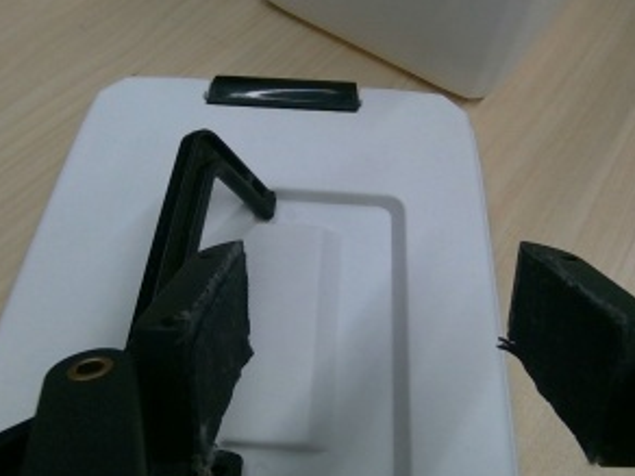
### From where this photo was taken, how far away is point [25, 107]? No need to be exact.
0.25 metres

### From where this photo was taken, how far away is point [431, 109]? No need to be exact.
0.21 metres

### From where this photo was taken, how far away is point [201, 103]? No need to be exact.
0.21 metres

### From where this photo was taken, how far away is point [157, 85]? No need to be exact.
0.22 metres

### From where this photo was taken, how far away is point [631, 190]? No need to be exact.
0.23 metres

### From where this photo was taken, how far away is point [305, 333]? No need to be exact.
0.17 metres

